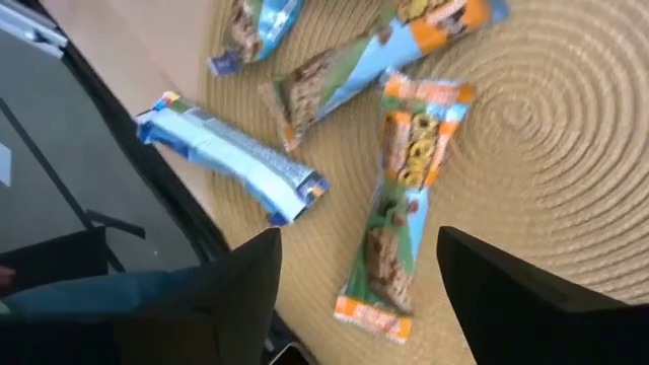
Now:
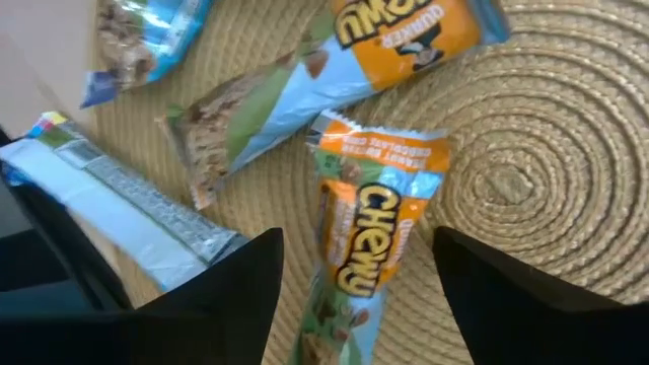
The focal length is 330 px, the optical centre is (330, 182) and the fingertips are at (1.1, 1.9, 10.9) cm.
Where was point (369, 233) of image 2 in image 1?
[420, 144]
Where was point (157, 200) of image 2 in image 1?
[257, 145]
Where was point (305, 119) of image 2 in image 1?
[374, 75]
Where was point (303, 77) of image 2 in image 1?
[376, 45]
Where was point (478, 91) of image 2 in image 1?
[490, 54]
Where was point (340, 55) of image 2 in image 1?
[400, 29]
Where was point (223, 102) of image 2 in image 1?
[321, 65]
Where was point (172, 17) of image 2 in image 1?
[277, 14]
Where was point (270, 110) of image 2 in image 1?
[352, 68]
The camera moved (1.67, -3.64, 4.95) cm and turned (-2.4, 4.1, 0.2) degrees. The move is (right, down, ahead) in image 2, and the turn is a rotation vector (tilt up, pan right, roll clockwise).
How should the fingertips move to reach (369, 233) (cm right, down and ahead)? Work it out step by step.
Match in image 1: (420, 144)
Lens distortion: small
With the camera's turn undone = (420, 144) rotated by (2.4, -4.1, -0.2) degrees = (395, 130)
Shift in y = 130 - 233 = -103 px
Pixels from centre = 130 - 182 = -52 px
Depth = (focal length * move down - pixels from centre * move ahead) / shift = (330 * (-3.64) - (-52) * 4.95) / (-103) = (-1201.2 - (-257.4)) / (-103) = -943.8 / (-103) = 9.2 cm
Right of the camera = (x - centre x) * depth / focal length = (369 - 330) * 9.2 / 330 = 1.1 cm
Down from the camera = (y - centre y) * depth / focal length = (233 - 182) * 9.2 / 330 = 1.4 cm
Offset = (right, down, depth) - fingertips = (1.1, 1.4, 9.2) - (1.1, 1.9, 10.9) = (0.0, -0.5, -1.7) cm
Between the fingers? maybe
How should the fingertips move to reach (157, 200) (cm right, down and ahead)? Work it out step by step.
Match in image 1: (257, 145)
Lens distortion: small
With the camera's turn undone = (257, 145) rotated by (2.4, -4.1, -0.2) degrees = (231, 130)
Shift in x = 231 - 157 = 74 px
Pixels from centre = 231 - 330 = -99 px
Depth = (focal length * move right - pixels from centre * move ahead) / shift = (330 * 1.67 - (-99) * 4.95) / 74 = (551.1 - (-490.05)) / 74 = 1041.15 / 74 = 14.1 cm
Right of the camera = (x - centre x) * depth / focal length = (157 - 330) * 14.1 / 330 = -7.4 cm
Down from the camera = (y - centre y) * depth / focal length = (200 - 182) * 14.1 / 330 = 0.8 cm
Offset = (right, down, depth) - fingertips = (-7.4, 0.8, 14.1) - (1.1, 1.9, 10.9) = (-8.5, -1.1, 3.2) cm
Between the fingers? no
